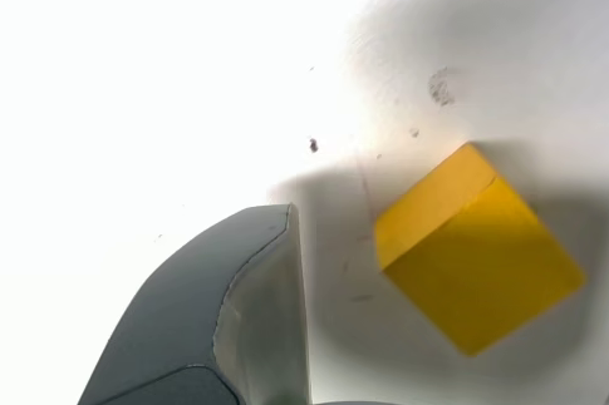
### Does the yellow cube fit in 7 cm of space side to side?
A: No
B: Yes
B: Yes

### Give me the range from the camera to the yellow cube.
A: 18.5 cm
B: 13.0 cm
B: 13.0 cm

